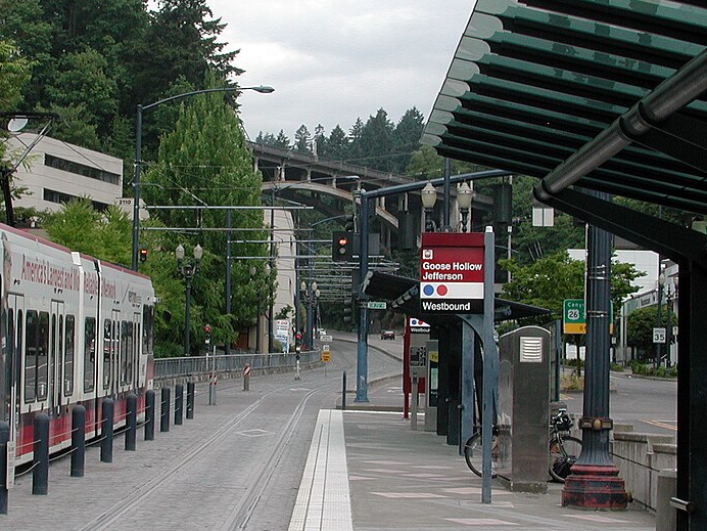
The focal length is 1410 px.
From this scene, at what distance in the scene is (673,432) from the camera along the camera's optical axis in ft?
109

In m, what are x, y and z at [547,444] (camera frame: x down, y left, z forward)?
(2.45, -2.65, 19.37)

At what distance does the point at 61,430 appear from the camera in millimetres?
22280

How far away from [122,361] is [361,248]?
11.1 m

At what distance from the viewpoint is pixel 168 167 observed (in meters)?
79.1

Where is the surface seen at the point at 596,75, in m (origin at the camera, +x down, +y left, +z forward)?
(-0.97, -1.24, 7.24)

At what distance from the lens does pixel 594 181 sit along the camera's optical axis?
387 inches

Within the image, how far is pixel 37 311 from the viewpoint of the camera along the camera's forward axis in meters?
20.0

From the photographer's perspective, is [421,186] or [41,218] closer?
[421,186]

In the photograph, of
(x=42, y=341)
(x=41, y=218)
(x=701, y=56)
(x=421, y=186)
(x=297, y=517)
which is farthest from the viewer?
(x=41, y=218)

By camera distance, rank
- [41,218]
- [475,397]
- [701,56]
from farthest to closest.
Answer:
[41,218] > [475,397] > [701,56]

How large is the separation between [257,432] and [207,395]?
20.7m

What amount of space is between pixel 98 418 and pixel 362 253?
13.6m

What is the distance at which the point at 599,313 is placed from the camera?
17.2 m

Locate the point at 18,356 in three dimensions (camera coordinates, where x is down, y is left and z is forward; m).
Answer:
(1.21, 4.47, 18.59)

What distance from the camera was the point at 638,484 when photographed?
17860 millimetres

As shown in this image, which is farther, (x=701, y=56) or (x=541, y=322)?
(x=541, y=322)

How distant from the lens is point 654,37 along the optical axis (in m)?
6.69

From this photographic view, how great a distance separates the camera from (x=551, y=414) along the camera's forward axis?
23337 mm

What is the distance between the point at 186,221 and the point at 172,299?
8299 millimetres

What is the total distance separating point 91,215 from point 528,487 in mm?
49341

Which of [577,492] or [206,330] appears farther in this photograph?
[206,330]

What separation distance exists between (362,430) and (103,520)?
18.9 metres
